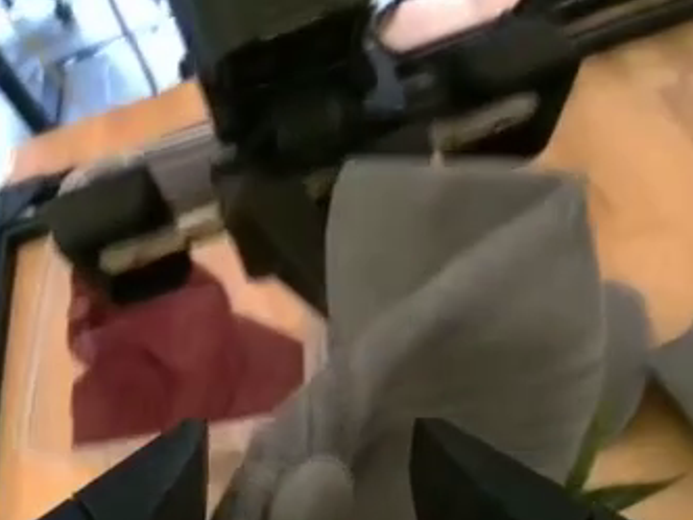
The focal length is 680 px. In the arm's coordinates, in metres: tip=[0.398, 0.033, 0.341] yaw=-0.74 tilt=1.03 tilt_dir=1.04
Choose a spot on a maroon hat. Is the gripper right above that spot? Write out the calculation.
Maroon hat: pixel (172, 364)
Spot straight below the gripper: (312, 449)
Gap right in the image ≈ -0.138 m
Gap up in the image ≈ 0.185 m
Image right, in the arm's axes = (cos(yaw), sin(yaw)) = (cos(-0.74), sin(-0.74)) = (0.738, -0.674)
Image up, in the arm's axes = (-sin(yaw), cos(yaw)) = (0.674, 0.738)
Move = gap right × image right + gap up × image up = -0.138 × (0.738, -0.674) + 0.185 × (0.674, 0.738) = (0.023, 0.230) m
New position = tip + move = (0.398, 0.033) + (0.023, 0.230) = (0.421, 0.263) m
Distance to move = √(0.023² + 0.230²) = 0.231 m
Lined up (within 0.02 m)? 0.231 ≥ 0.02, so no
